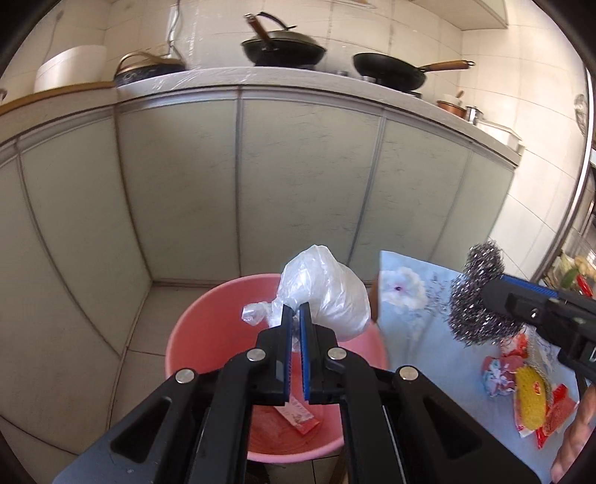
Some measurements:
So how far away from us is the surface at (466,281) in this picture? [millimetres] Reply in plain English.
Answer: From the viewpoint of this photo, the surface at (466,281) is 114 mm away.
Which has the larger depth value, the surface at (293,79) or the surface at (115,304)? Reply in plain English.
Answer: Measured from the camera, the farther of the surface at (293,79) and the surface at (115,304) is the surface at (115,304).
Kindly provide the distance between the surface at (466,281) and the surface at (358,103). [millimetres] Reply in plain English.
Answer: Taking depth into account, the surface at (466,281) and the surface at (358,103) are 585 mm apart.
